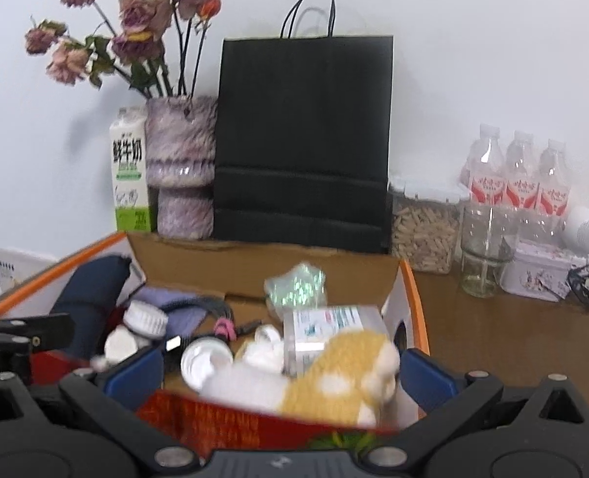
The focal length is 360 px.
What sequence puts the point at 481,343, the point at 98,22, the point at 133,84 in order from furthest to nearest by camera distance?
1. the point at 98,22
2. the point at 133,84
3. the point at 481,343

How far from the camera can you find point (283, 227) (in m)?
0.538

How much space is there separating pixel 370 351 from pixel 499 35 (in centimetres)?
55.4

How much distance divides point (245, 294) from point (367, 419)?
255mm

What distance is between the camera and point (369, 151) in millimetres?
471

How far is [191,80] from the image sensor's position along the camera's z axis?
1.871 ft

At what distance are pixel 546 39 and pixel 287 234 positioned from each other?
0.558m

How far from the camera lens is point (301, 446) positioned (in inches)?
6.62

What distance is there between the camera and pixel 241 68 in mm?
492

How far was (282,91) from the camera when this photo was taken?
1.597ft

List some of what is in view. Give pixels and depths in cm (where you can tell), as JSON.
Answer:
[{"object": "wrapper", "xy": [296, 285], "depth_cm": 34.3}, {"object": "plush toy", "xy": [330, 383], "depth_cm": 20.0}, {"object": "pouch", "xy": [90, 297], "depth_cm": 26.7}, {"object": "glass", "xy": [484, 248]}, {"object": "white packet", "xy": [333, 327]}]

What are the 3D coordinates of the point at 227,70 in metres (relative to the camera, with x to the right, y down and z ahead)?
(-0.098, -0.253, 0.497)

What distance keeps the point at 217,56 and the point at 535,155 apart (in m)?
0.571

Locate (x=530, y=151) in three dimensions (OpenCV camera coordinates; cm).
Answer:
(38.0, -14.8, 48.8)

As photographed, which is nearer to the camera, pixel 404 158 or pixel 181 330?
pixel 181 330

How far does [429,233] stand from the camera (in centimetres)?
49.1

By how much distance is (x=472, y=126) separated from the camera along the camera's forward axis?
0.525 meters

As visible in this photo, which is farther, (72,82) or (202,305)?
(72,82)
